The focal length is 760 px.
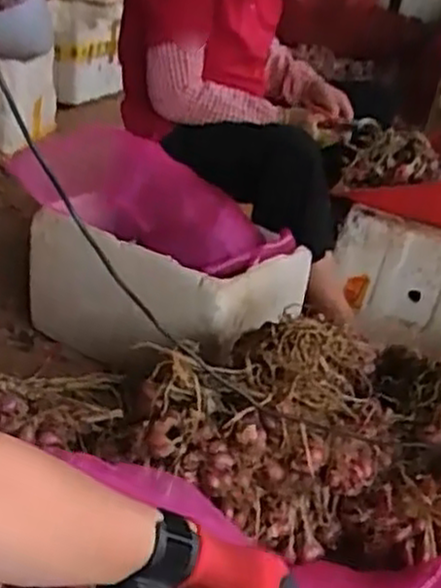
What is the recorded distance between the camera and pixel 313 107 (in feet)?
5.311

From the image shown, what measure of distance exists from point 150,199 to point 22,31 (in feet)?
3.432

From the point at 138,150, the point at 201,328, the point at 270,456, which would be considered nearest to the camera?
the point at 270,456

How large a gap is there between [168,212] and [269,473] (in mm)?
598

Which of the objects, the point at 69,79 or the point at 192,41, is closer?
the point at 192,41

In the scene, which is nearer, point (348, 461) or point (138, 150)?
point (348, 461)

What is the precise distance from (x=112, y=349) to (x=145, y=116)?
52.1 cm

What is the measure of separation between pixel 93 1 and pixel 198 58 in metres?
1.399

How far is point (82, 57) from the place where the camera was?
2.631m

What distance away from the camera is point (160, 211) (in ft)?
4.709

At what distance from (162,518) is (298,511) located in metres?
0.586

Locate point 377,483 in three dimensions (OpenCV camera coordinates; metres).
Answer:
(0.215, 0.261, 1.033)

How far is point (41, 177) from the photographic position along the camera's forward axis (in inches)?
57.32

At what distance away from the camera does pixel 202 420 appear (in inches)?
40.73

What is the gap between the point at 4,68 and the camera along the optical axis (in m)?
2.125

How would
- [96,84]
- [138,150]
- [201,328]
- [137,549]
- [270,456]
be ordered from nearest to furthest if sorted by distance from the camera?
[137,549]
[270,456]
[201,328]
[138,150]
[96,84]

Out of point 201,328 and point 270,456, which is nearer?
point 270,456

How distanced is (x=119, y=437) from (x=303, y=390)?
272mm

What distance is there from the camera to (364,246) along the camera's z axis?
161.0 cm

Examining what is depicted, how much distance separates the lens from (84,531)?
434 millimetres

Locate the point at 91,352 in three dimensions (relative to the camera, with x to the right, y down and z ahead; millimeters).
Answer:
(-252, 114, 1468)

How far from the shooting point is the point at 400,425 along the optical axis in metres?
1.098

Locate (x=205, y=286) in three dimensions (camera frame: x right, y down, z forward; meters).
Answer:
(-0.027, -0.010, 1.320)
